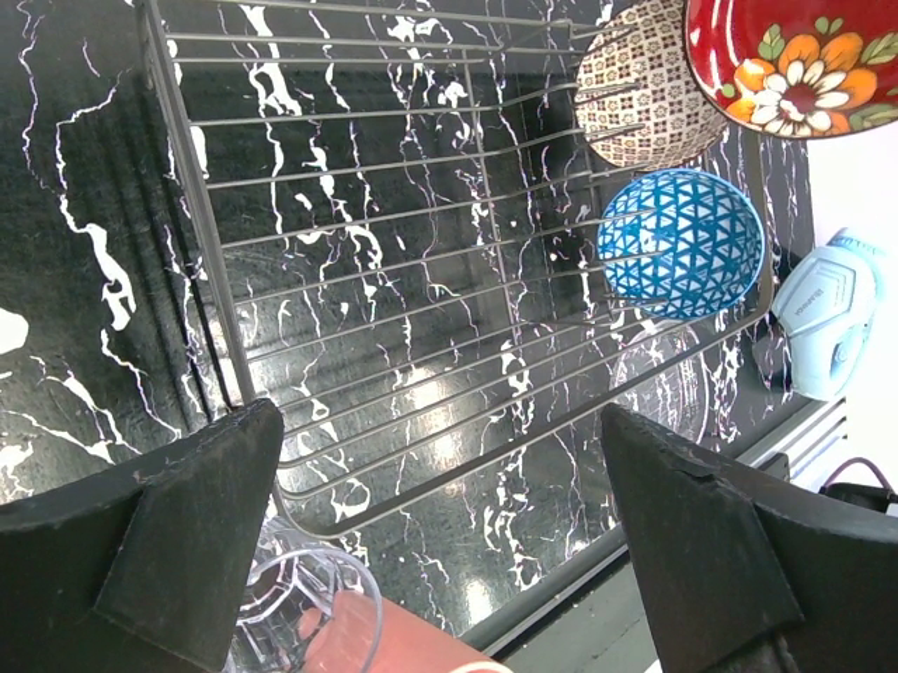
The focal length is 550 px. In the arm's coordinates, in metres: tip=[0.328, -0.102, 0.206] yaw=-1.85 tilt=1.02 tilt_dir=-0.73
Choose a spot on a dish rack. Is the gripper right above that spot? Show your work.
Dish rack: pixel (456, 372)
Spot straight below the gripper: (245, 374)
Offset right in the image ~ 0.147 m
Offset up in the image ~ -0.002 m
Image right, in the arm's axes = (cos(yaw), sin(yaw)) = (cos(-1.85), sin(-1.85)) = (-0.276, -0.961)
Image up, in the arm's axes = (-sin(yaw), cos(yaw)) = (0.961, -0.276)
Move = offset right * image right + offset up * image up = 0.147 * (-0.276, -0.961) + (-0.002) * (0.961, -0.276) = (-0.042, -0.141) m
Goal = tip + move = (0.328, -0.102) + (-0.042, -0.141) = (0.286, -0.243) m
Distance to move = sqrt((-0.042)**2 + (-0.141)**2) = 0.147 m
Lined up (within 0.02 m)? 0.147 >= 0.02, so no
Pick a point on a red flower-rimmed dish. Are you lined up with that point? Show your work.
Red flower-rimmed dish: pixel (793, 69)
Spot straight below the gripper: (245, 374)
Offset right in the image ~ 0.249 m
Offset up in the image ~ 0.176 m
Image right, in the arm's axes = (cos(yaw), sin(yaw)) = (cos(-1.85), sin(-1.85)) = (-0.276, -0.961)
Image up, in the arm's axes = (-sin(yaw), cos(yaw)) = (0.961, -0.276)
Move = offset right * image right + offset up * image up = 0.249 * (-0.276, -0.961) + 0.176 * (0.961, -0.276) = (0.100, -0.288) m
Goal = tip + move = (0.328, -0.102) + (0.100, -0.288) = (0.428, -0.390) m
Distance to move = sqrt(0.100**2 + (-0.288)**2) = 0.305 m
Lined up (within 0.02 m)? 0.305 >= 0.02, so no
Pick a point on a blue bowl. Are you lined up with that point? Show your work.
Blue bowl: pixel (699, 225)
Spot straight below the gripper: (245, 374)
Offset right in the image ~ 0.290 m
Offset up in the image ~ 0.107 m
Image right, in the arm's axes = (cos(yaw), sin(yaw)) = (cos(-1.85), sin(-1.85)) = (-0.276, -0.961)
Image up, in the arm's axes = (-sin(yaw), cos(yaw)) = (0.961, -0.276)
Move = offset right * image right + offset up * image up = 0.290 * (-0.276, -0.961) + 0.107 * (0.961, -0.276) = (0.023, -0.308) m
Goal = tip + move = (0.328, -0.102) + (0.023, -0.308) = (0.351, -0.410) m
Distance to move = sqrt(0.023**2 + (-0.308)**2) = 0.309 m
Lined up (within 0.02 m)? 0.309 >= 0.02, so no
